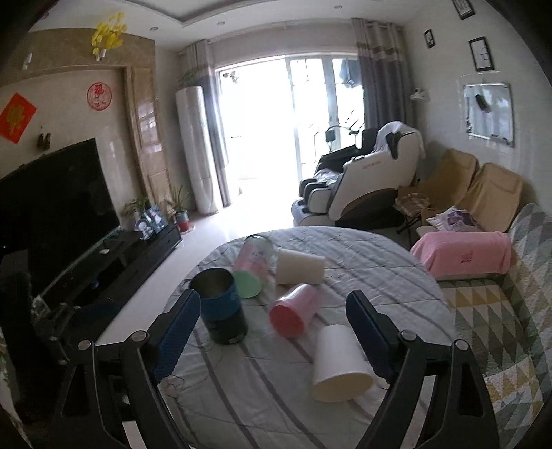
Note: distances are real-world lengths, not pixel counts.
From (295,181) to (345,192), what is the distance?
1482mm

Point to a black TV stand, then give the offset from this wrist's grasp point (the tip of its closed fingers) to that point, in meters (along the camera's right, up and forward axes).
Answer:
(114, 259), offset (-1.157, -0.129, 1.113)

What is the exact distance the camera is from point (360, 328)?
8.7 cm

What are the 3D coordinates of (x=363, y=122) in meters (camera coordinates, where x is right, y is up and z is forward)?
(1.090, 1.366, 2.112)

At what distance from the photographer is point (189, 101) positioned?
6.541 ft

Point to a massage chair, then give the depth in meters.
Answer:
[362,186], 1.600 meters

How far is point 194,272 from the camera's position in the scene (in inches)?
18.07

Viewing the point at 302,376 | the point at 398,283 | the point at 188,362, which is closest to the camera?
the point at 302,376

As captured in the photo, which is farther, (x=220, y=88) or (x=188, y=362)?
(x=220, y=88)

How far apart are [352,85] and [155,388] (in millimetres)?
3054

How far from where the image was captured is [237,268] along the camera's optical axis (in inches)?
14.30

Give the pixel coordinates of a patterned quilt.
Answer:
[500, 311]

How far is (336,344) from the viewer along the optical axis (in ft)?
0.707

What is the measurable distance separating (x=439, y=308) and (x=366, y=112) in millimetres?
2463

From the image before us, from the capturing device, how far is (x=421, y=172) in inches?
78.19

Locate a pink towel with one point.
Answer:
(462, 251)

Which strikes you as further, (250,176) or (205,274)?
(250,176)

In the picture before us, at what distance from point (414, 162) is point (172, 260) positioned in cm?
243.6

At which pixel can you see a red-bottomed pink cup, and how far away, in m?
[293, 311], 0.274 m

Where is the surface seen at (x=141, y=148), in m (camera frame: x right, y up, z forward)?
(-1.294, 0.874, 1.692)

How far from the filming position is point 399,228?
70.18 inches

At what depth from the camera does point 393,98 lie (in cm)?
182.6
